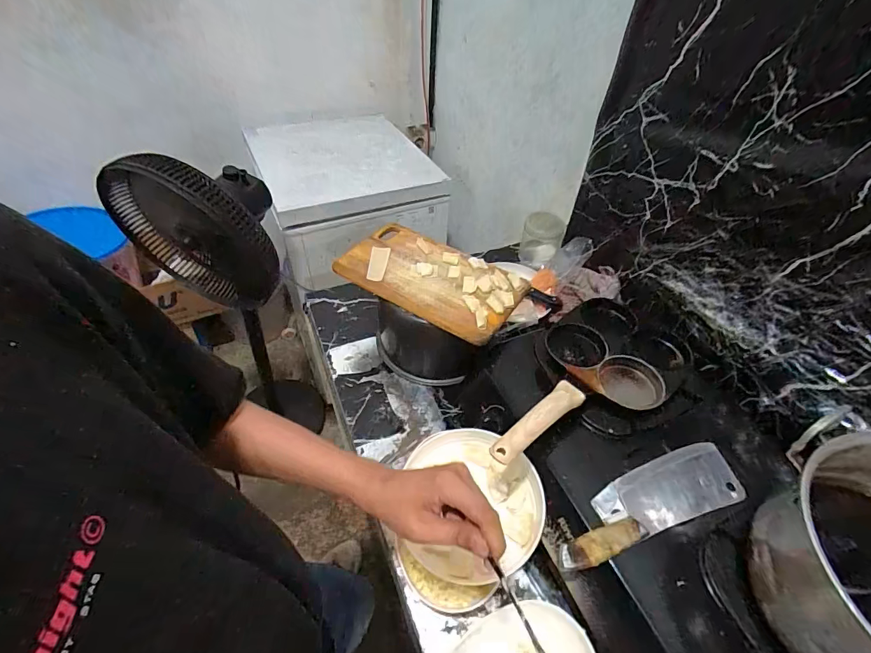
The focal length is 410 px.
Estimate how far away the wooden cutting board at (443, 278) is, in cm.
72.9
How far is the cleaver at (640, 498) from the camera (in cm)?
51.5
